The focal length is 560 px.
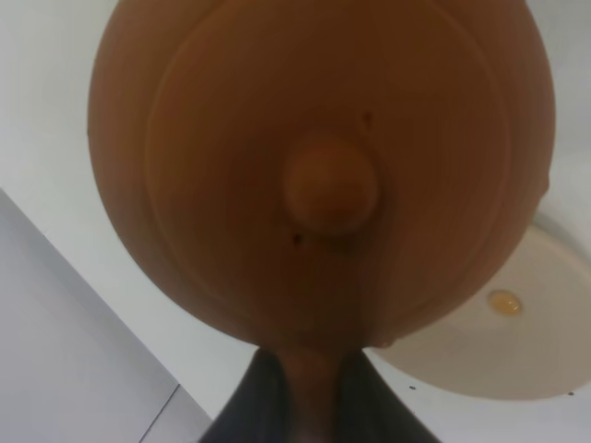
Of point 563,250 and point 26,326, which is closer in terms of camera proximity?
point 563,250

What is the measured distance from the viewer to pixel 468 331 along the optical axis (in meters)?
0.24

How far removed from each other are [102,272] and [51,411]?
10.5 centimetres

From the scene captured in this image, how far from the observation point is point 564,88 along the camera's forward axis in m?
0.16

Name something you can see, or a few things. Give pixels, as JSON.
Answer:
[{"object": "lid knob", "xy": [331, 185]}]

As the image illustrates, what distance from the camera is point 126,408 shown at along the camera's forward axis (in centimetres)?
40.0

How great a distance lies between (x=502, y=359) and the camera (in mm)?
245

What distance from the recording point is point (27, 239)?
13.84 inches

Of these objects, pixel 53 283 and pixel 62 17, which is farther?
pixel 53 283

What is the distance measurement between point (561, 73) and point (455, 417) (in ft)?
0.68

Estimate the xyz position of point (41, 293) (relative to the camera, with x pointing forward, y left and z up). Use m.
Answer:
(0.364, 0.163, -0.047)

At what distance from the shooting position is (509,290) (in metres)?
0.22

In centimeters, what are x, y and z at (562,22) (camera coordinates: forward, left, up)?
(14.6, -6.9, 5.1)

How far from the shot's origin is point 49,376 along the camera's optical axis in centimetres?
37.2

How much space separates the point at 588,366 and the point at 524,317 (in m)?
0.04

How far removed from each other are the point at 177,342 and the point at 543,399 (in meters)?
0.21

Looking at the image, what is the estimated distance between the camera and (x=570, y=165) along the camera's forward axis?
0.18 meters

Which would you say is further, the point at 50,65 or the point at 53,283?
the point at 53,283
